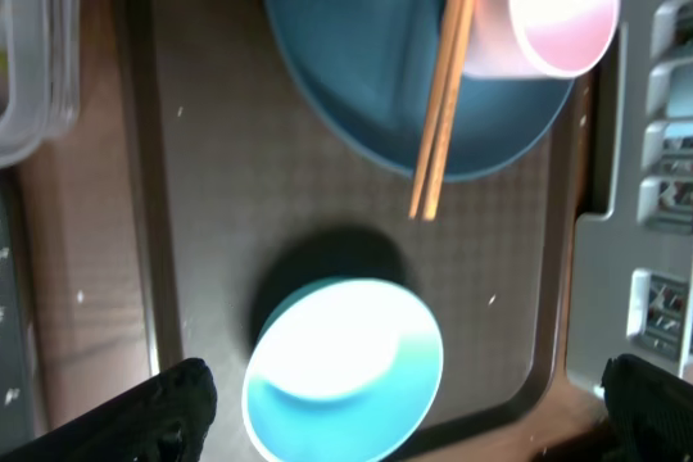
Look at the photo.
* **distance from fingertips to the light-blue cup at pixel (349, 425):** 8.1in
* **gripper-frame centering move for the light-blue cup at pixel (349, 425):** 1.4in to the left and 6.4in down
